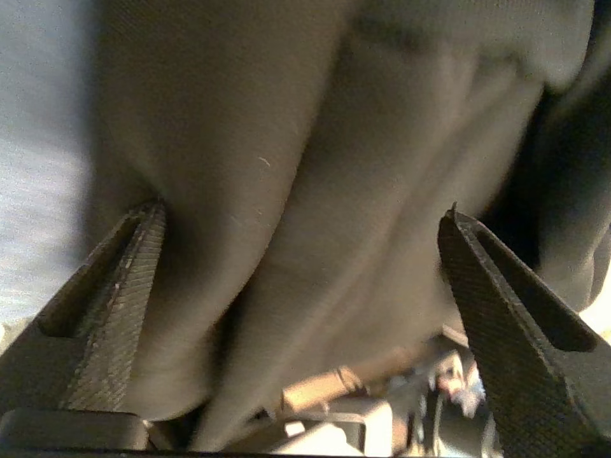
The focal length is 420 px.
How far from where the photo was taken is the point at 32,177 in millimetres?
106

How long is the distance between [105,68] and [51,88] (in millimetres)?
14

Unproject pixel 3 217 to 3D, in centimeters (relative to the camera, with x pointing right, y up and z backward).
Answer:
(-8.3, 0.3, -10.7)

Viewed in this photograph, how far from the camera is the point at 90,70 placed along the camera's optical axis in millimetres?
102

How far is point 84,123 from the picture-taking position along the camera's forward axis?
10.8 centimetres

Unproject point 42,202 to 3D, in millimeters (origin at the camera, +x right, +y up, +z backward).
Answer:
(-75, 8, -112)

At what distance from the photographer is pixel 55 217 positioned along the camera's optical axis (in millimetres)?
117

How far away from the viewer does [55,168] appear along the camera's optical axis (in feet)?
0.36

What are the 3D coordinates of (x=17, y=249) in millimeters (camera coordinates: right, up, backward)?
(-85, -6, -115)

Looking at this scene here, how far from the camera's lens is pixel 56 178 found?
111mm

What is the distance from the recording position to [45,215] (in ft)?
0.38

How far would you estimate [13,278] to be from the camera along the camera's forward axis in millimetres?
119

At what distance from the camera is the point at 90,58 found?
0.329 ft

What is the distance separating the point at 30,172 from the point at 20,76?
25 millimetres
